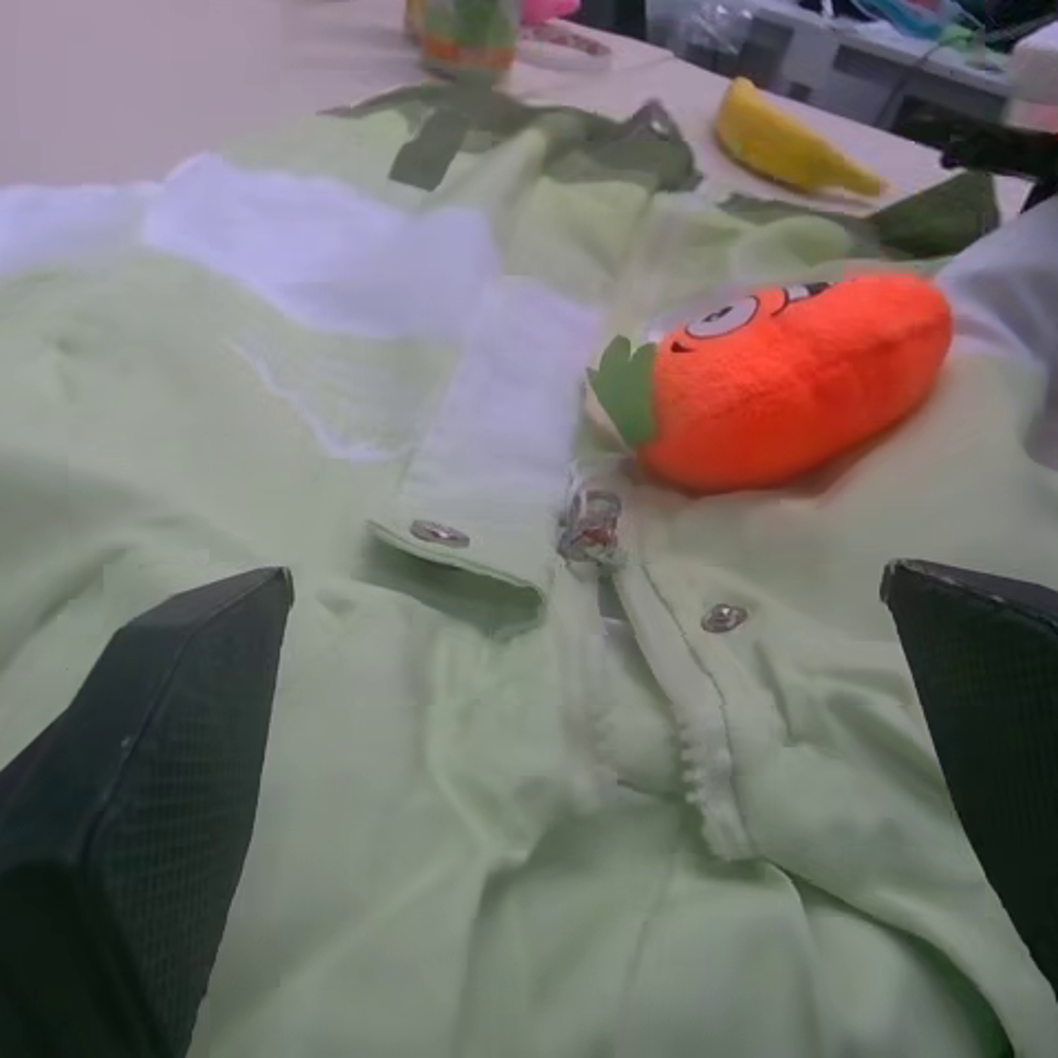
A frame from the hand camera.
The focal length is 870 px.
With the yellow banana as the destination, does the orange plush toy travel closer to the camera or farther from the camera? Farther
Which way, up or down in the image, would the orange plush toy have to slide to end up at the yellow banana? Up
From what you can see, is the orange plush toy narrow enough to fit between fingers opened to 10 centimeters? Yes
